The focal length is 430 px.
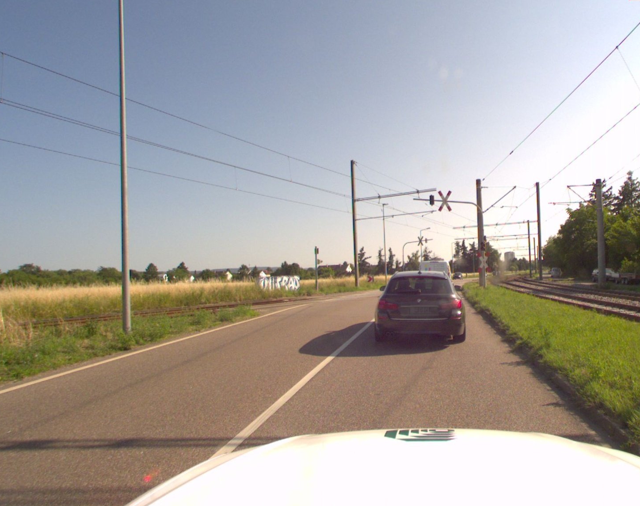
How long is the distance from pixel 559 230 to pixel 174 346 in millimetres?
60806

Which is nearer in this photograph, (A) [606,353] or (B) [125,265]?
(A) [606,353]

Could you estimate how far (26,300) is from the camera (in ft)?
59.0

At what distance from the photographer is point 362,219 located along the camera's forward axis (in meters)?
35.8

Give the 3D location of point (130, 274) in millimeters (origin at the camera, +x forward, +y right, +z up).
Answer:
(10615, -4010, -481)

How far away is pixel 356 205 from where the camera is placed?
119ft

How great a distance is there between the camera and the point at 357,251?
36.0 metres

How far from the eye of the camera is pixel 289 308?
1698cm

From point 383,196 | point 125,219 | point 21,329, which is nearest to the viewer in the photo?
point 21,329

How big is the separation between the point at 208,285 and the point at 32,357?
18.0 metres

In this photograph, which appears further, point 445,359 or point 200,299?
point 200,299

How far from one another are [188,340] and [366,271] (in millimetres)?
28417

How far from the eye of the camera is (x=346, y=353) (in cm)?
771

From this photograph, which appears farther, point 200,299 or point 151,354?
point 200,299

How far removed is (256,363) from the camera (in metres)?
7.29

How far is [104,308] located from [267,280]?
37.1 ft

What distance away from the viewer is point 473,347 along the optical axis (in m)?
7.65

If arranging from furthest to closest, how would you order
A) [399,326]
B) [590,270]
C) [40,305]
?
[590,270], [40,305], [399,326]

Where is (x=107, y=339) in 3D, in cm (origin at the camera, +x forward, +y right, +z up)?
(997, -419, -178)

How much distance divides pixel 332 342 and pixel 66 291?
48.3ft

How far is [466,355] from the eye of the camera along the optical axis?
6.98 meters

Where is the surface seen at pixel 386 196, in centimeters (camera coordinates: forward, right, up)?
(3440, 552, 450)

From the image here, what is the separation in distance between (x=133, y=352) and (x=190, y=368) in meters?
2.17
